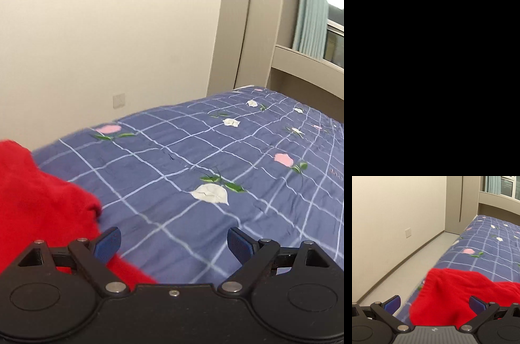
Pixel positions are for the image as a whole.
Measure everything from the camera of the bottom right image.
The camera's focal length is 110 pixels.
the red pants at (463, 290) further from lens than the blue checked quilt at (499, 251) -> No
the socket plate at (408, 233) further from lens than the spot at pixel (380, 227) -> Yes
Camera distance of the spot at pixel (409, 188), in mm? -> 903 mm
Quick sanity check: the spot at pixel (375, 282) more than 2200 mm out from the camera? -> No
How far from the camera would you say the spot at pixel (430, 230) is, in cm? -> 150.2 cm
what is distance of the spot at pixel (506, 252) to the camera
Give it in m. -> 0.400 m
